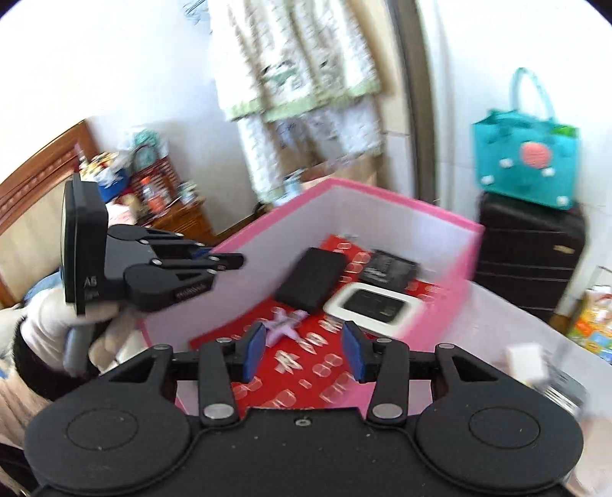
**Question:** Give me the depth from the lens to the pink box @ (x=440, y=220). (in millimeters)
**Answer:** Seen from the camera, the pink box @ (x=440, y=220) lies at a depth of 269 millimeters.

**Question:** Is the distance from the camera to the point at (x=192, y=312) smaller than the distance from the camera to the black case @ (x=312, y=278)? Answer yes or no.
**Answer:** Yes.

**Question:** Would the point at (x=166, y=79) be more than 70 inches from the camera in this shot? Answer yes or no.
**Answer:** No.

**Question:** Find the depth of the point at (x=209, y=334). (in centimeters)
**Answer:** The camera is separated from the point at (x=209, y=334) by 32.1 centimeters.

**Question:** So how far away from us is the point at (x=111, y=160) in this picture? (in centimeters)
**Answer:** The distance from the camera to the point at (x=111, y=160) is 94.8 centimeters.

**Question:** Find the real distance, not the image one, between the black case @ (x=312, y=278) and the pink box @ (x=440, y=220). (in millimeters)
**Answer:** The segment joining the black case @ (x=312, y=278) and the pink box @ (x=440, y=220) has a length of 165 millimeters.

